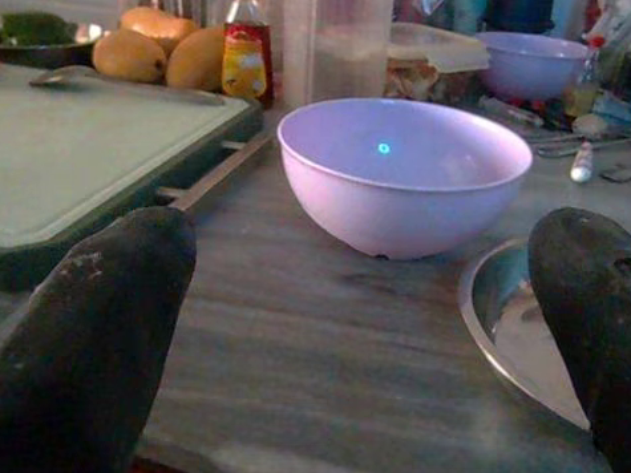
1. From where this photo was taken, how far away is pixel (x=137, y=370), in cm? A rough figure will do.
8 cm.
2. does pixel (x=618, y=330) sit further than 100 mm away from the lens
No.
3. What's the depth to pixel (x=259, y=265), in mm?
293 mm.
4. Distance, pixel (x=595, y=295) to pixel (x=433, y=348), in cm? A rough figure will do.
17 cm.
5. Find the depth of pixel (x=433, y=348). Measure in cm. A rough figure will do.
24 cm.
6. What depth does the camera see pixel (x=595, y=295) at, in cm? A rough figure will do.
8 cm.
